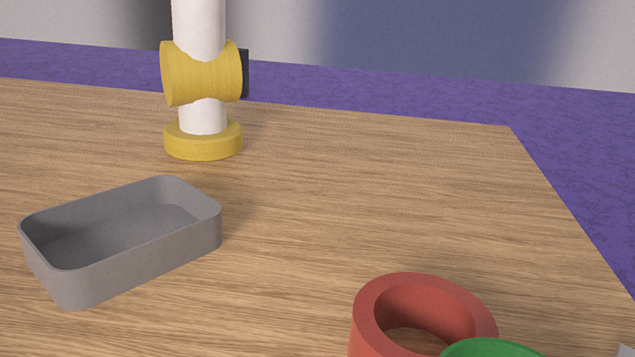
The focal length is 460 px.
Taking depth into account, what's the distance between the tray seen at column 116, row 232 and the spot at pixel column 233, row 137?
Answer:
Roughly 243 mm.
From this vantage point, how far off is the tray seen at column 116, row 232?
Answer:
Roughly 499 mm.
Could you tell me how far apart the spot at pixel column 358, row 328 and the spot at pixel column 489, row 307 really are?
Answer:
Roughly 166 mm.
Would you say the spot at pixel column 387, row 350 lies more than 170 mm from where the camera is?
Answer:
Yes.
How much distance separates the camera from the spot at pixel column 481, row 180?
Answer:
Roughly 680 mm.
Estimate depth: the spot at pixel column 80, row 283.
Answer:
Roughly 386 mm.
